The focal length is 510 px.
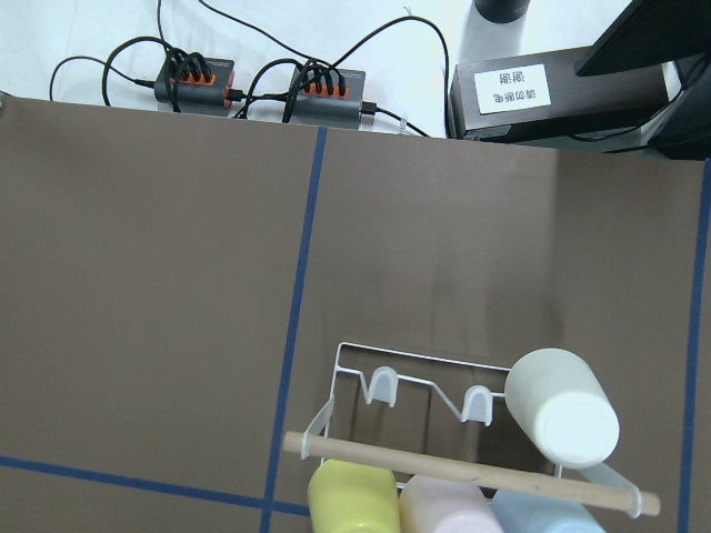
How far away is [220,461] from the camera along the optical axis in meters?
0.528

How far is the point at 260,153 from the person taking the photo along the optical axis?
1.849 feet

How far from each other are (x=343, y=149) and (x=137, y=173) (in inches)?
9.14

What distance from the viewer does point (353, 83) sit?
64.6cm

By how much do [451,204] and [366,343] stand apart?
0.561 feet

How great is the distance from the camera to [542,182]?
21.11 inches

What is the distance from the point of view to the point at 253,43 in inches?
27.18

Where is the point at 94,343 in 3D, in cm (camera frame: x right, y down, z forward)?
(-28.2, 8.5, 55.3)

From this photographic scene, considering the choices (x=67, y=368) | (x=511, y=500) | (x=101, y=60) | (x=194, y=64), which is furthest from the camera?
(x=101, y=60)

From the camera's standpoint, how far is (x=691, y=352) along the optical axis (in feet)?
1.659

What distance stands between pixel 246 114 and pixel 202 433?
0.375m

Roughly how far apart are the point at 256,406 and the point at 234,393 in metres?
0.026

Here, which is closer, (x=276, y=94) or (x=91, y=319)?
(x=91, y=319)

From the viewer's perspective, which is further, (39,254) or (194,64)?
(194,64)

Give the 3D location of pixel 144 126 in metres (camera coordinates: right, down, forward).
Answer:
(-0.238, -0.156, 0.577)

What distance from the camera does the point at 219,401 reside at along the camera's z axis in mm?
536

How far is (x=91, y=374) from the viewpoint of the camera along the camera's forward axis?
54.9cm

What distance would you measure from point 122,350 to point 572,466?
17.62 inches

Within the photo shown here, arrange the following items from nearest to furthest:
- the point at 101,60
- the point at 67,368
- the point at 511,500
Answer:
the point at 511,500 → the point at 67,368 → the point at 101,60

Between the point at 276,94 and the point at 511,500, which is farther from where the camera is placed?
the point at 276,94

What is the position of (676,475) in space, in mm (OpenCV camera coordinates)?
(308, 204, 494)

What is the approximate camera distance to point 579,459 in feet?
1.158

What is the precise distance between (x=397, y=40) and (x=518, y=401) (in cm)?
49.3
